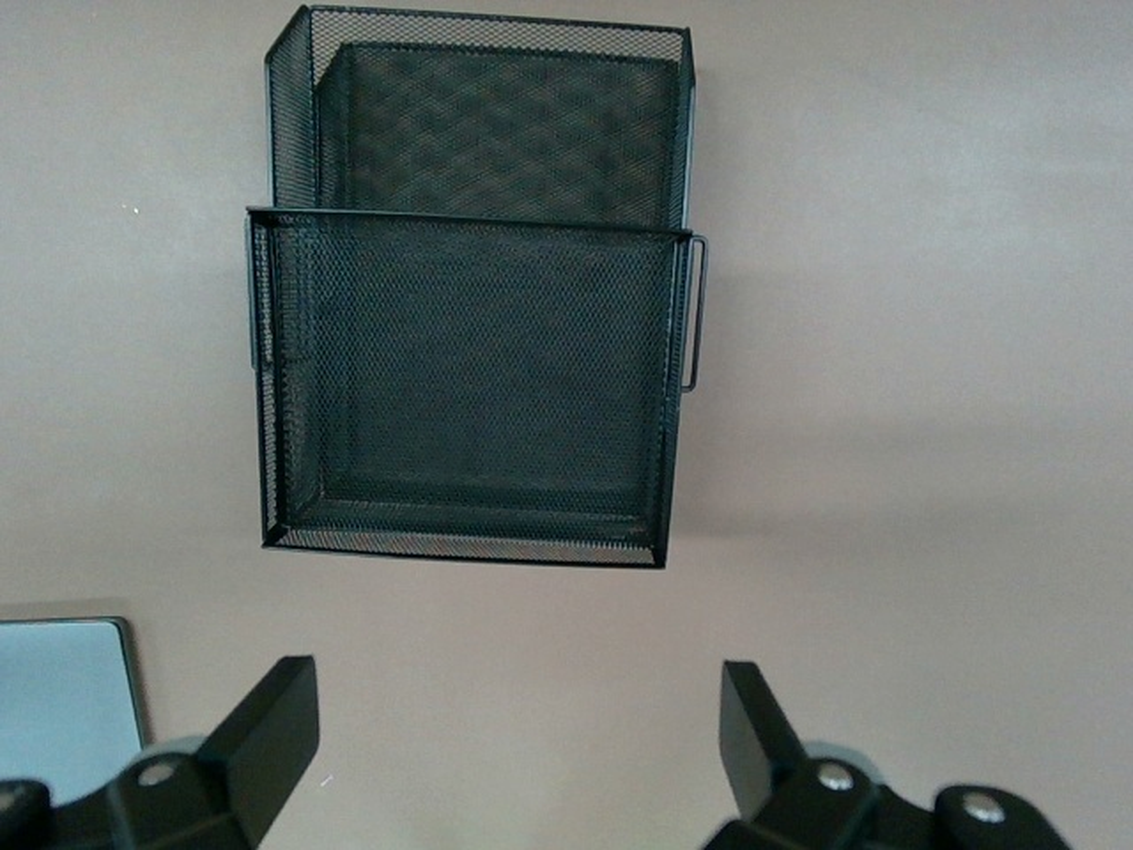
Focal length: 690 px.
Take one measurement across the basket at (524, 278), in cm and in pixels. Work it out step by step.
Actual size ≈ 24.9 cm
Edge pixels: (251, 274), (689, 299)
Size in the image = √((689 - 251)² + (299 - 274)²) = 439 px
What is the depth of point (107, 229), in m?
0.52
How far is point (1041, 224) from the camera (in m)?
0.51
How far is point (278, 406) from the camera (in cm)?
41.4
